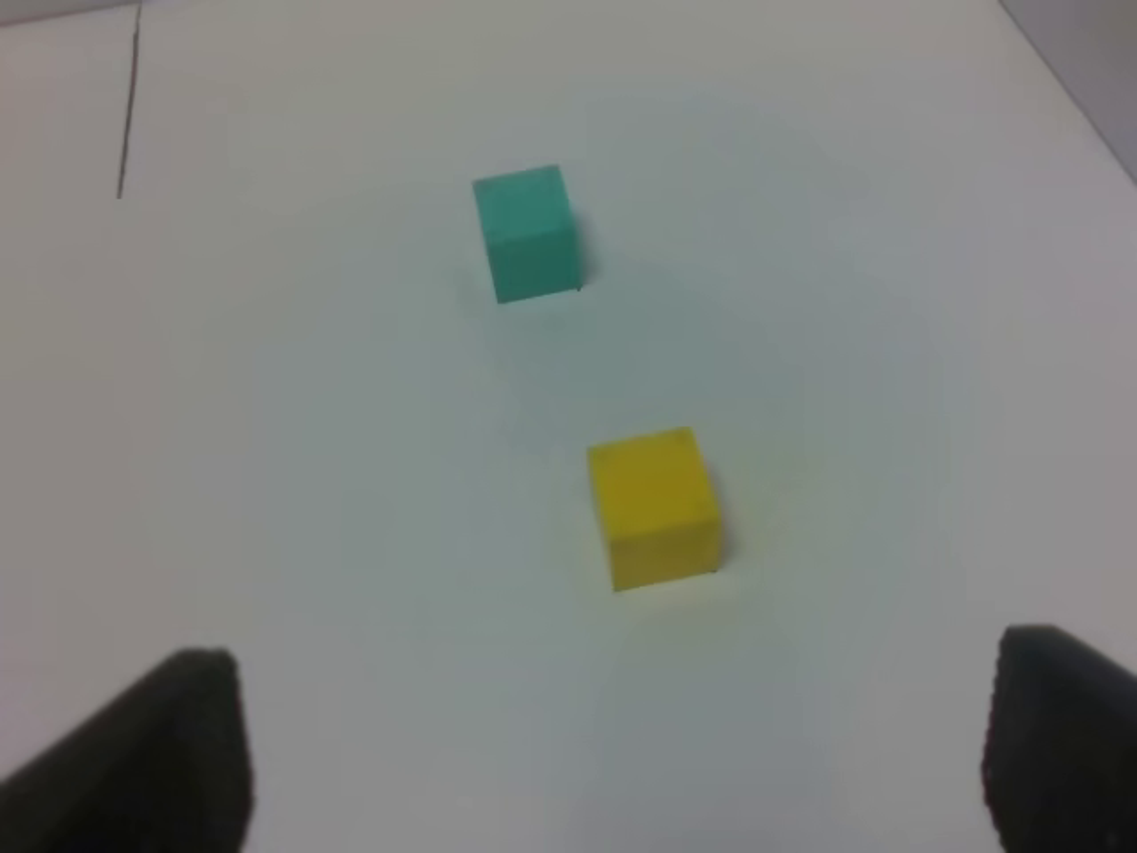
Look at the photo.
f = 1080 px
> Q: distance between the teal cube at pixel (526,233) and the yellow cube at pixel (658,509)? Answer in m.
0.150 meters
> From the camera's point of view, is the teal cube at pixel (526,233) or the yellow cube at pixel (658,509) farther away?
the teal cube
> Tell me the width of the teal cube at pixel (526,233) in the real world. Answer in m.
0.040 meters
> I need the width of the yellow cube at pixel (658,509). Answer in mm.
41 millimeters
